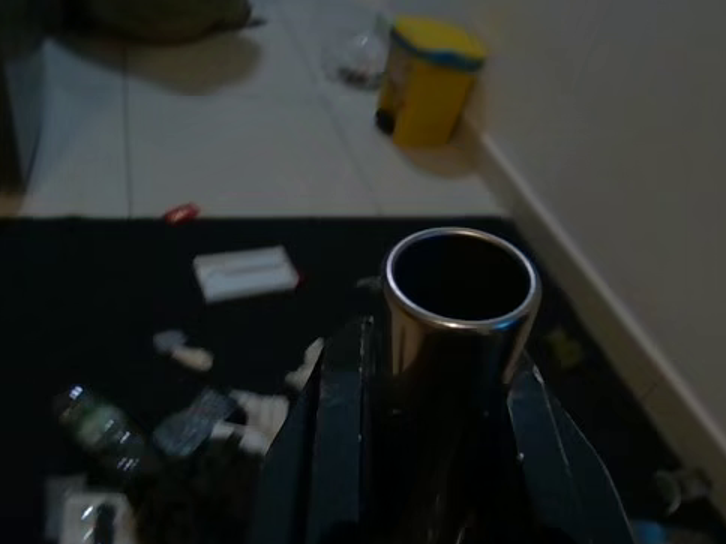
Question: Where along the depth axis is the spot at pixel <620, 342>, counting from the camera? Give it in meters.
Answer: That's 1.004 meters.

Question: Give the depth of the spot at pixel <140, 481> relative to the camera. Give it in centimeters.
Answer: About 65.9 centimeters from the camera.

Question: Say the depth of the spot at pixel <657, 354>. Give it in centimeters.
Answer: 95.0 centimeters.

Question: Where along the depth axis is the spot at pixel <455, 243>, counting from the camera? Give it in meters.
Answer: 0.079 meters or so.

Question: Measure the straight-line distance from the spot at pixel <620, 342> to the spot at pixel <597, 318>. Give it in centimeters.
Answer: Roughly 6.1 centimeters.

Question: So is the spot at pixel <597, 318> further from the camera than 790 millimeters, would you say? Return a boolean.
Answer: true

